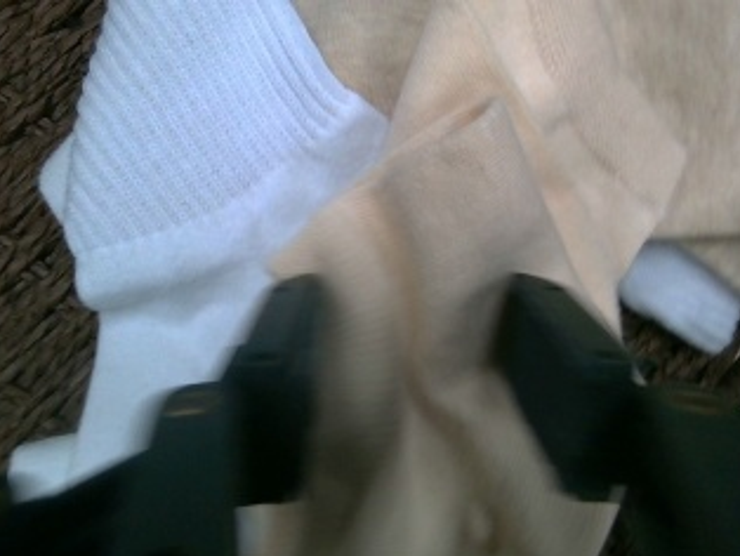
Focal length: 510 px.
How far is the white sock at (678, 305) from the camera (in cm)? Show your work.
Actual size: about 1.8 cm
Edge pixels: (666, 326), (701, 268)
Size in pixels = sqrt((701 - 666)^2 + (326 - 268)^2) = 68 px
Distance from the camera = focal length * actual size / size in pixels = 510 * 1.8 / 68 = 13.5 cm
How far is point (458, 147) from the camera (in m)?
0.080
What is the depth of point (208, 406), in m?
0.063
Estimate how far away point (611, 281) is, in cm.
12.1
